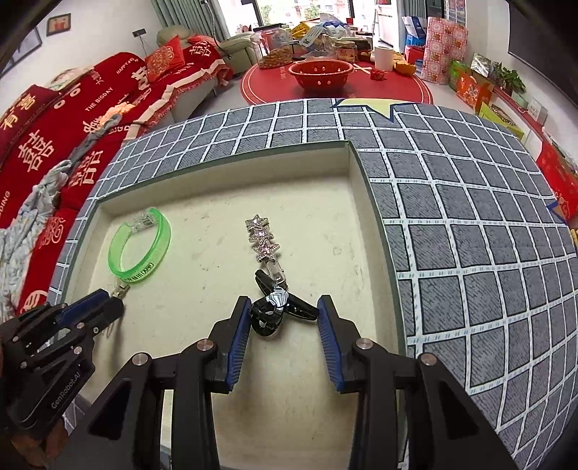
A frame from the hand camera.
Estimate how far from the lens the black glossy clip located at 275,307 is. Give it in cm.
12 centimeters
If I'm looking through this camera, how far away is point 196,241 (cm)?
17 centimeters
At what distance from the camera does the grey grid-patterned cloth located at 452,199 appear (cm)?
15 centimeters
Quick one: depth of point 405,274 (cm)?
13 centimeters
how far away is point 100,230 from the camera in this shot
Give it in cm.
21 centimeters
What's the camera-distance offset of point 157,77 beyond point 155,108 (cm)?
36 centimeters
